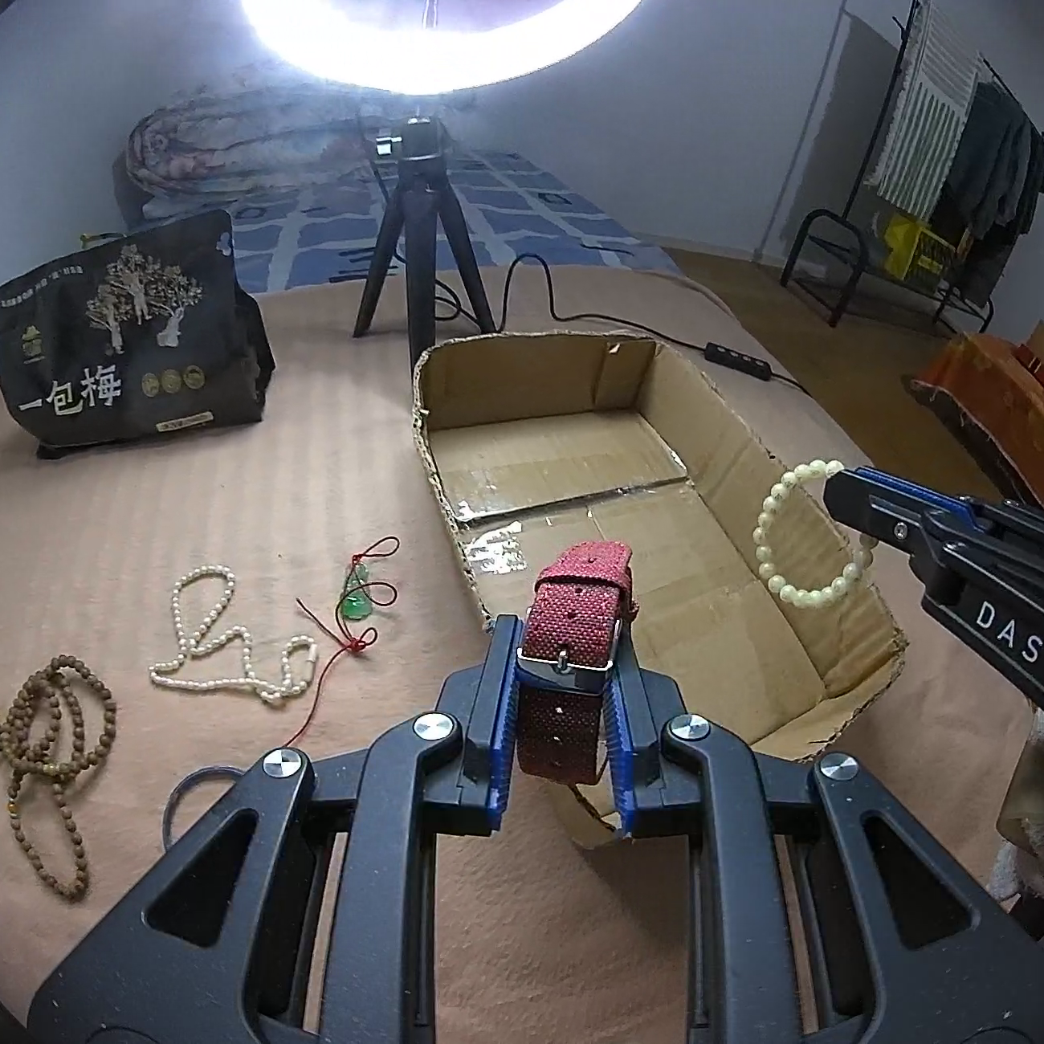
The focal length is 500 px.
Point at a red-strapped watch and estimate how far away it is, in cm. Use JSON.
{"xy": [580, 610], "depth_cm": 9.9}
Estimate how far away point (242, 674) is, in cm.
18.5
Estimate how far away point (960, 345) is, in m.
1.083
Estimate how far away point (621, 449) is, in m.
0.318
